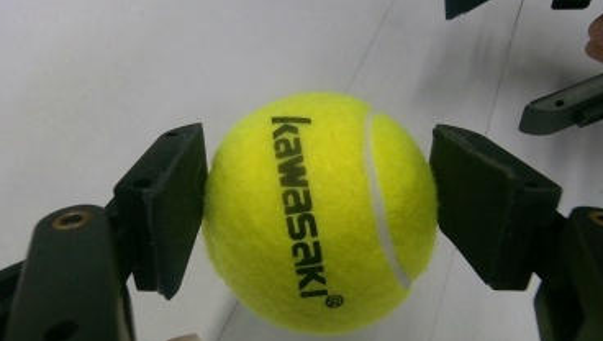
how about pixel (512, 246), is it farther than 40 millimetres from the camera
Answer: yes
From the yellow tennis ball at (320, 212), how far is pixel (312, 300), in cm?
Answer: roughly 1.9 centimetres
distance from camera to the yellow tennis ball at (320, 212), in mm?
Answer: roughly 65 millimetres
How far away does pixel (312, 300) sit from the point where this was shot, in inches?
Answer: roughly 2.7 inches
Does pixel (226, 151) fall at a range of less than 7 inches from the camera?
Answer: yes
